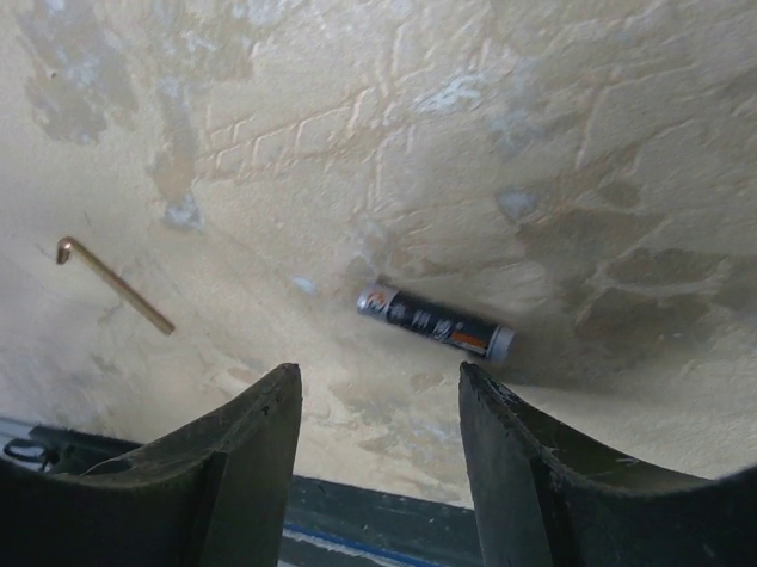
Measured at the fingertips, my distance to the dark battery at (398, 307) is 1 inch.
